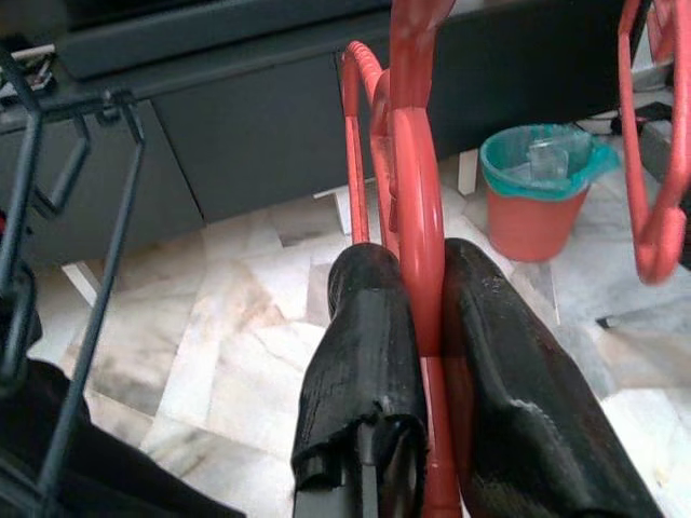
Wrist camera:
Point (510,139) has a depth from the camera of 42 inches.
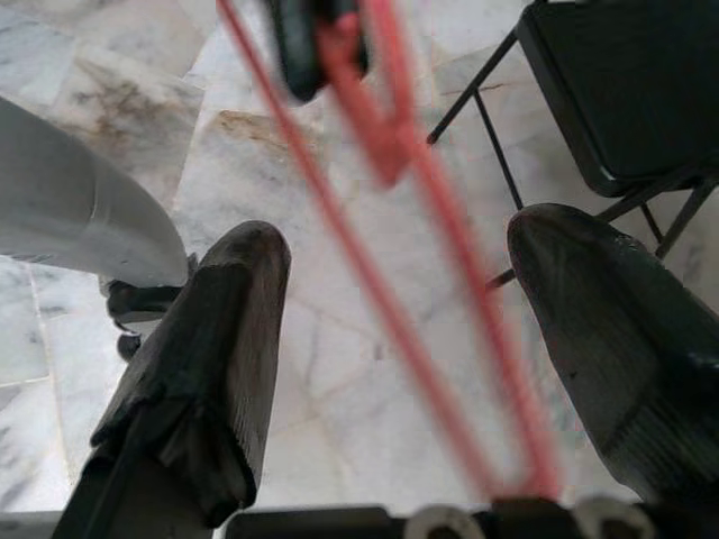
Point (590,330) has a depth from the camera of 3 inches.
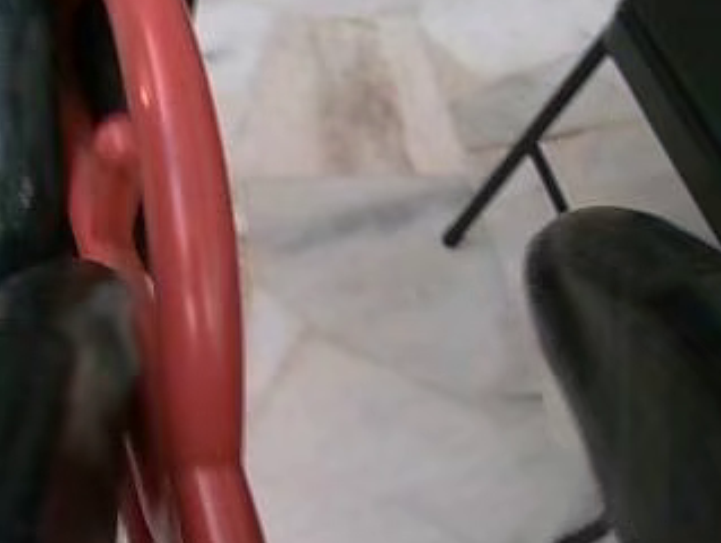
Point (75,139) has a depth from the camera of 4 inches.
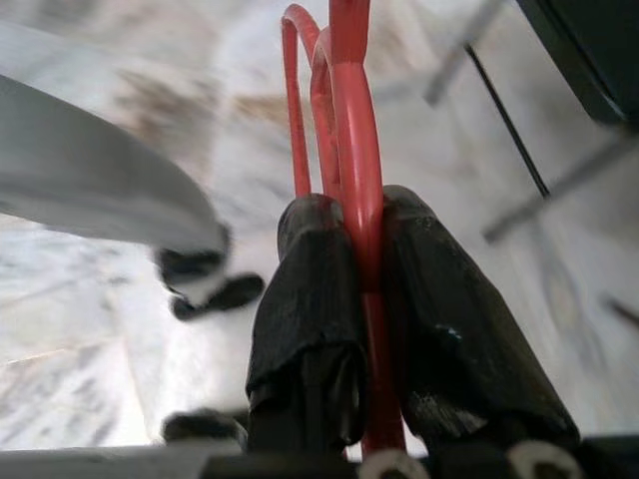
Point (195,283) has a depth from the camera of 21 inches.
